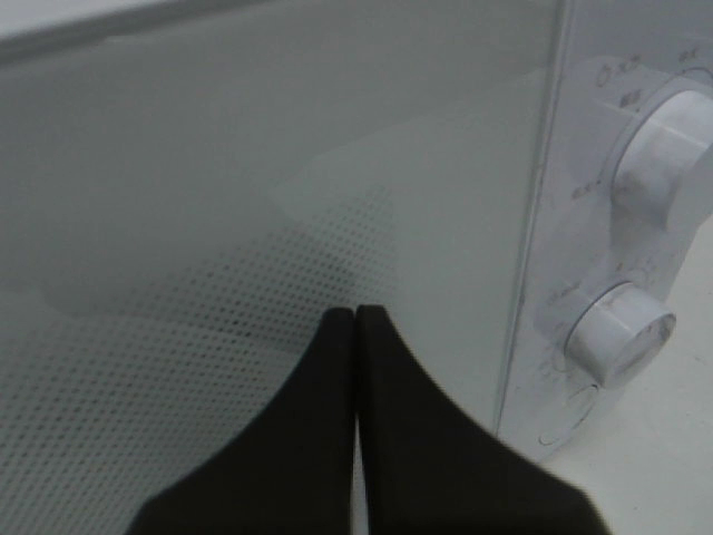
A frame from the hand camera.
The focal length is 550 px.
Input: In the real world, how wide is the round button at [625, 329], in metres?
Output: 0.033 m wide.
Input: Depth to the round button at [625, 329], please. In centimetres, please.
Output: Its depth is about 18.2 cm.
